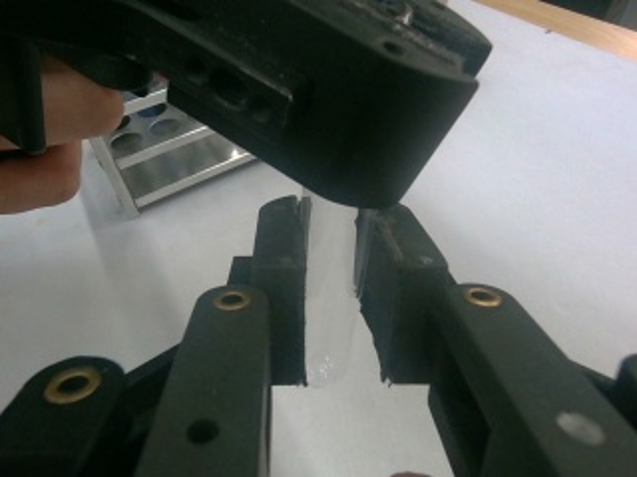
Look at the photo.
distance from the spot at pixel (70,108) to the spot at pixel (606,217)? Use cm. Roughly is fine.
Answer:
~27 centimeters
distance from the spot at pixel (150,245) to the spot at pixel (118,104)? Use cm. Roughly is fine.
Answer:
~14 centimeters
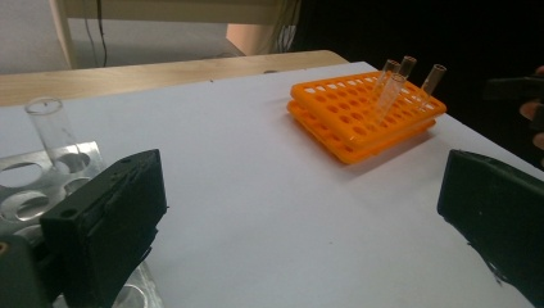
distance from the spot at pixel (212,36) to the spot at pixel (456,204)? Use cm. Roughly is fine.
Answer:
~244 centimeters
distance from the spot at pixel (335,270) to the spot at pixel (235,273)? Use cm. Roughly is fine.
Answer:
~9 centimeters
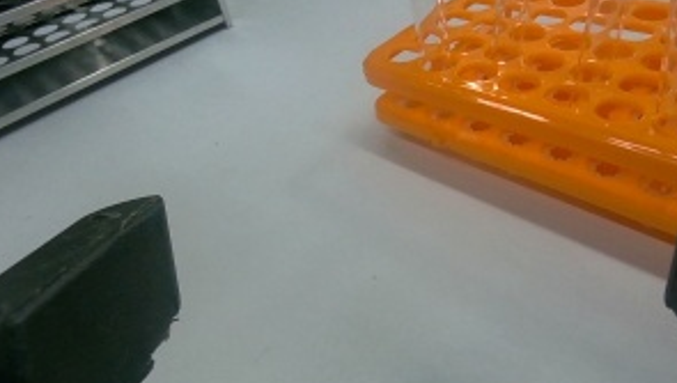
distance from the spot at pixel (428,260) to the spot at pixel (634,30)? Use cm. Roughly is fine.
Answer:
~16 centimeters
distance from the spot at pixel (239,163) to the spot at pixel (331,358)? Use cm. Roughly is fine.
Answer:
~15 centimeters
